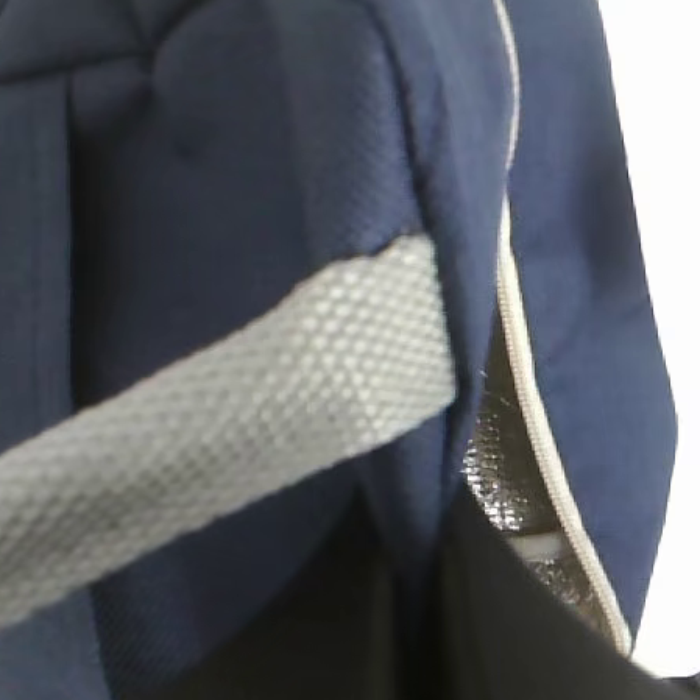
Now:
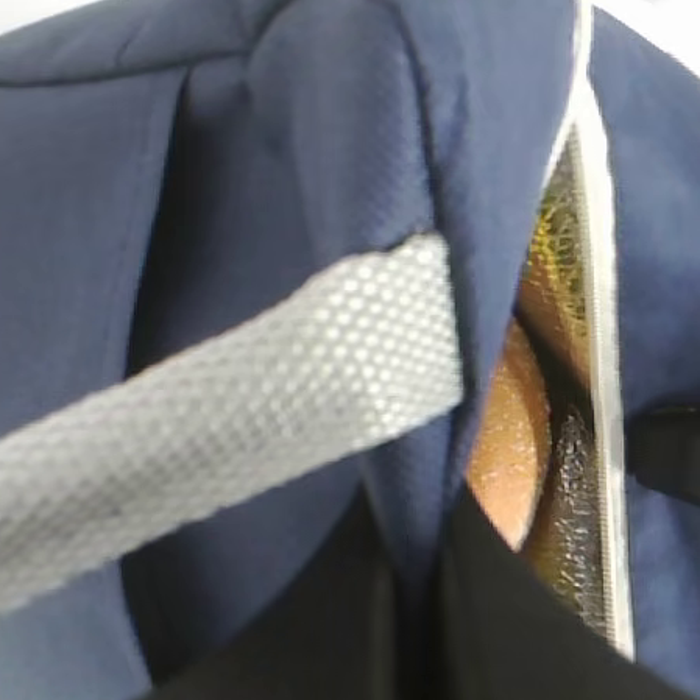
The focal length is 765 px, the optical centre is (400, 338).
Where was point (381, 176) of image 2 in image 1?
moved
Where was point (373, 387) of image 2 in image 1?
moved
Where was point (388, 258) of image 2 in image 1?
moved
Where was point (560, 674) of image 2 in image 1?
on the gripper
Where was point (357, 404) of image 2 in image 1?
moved
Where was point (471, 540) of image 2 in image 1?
on the gripper
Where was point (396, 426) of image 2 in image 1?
moved
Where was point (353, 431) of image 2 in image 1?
moved
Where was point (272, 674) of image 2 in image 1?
on the gripper
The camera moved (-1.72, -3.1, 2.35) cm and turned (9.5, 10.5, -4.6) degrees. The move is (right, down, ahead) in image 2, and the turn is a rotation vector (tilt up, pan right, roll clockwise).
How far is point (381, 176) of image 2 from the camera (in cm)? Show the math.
Match in image 1: it moved, so can't triangulate
Depth ≈ 8.9 cm
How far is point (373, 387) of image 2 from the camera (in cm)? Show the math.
Match in image 1: it moved, so can't triangulate
Depth ≈ 8.9 cm
